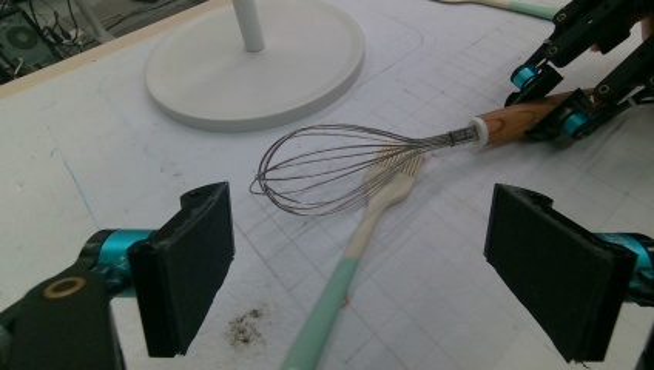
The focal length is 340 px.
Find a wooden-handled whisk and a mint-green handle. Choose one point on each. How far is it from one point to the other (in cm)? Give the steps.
Wooden-handled whisk: pixel (313, 164), depth ≈ 24.2 cm
Mint-green handle: pixel (306, 352), depth ≈ 16.3 cm
Difference across the image ≈ 9.7 cm
Depth difference = 24.2 - 16.3 = 7.9 cm
Total distance = √(difference across the image² + depth difference²) = √(9.7² + 7.9²) = 12.5 cm
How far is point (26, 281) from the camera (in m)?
0.201
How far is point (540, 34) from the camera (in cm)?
32.1
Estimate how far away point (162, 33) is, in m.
0.375
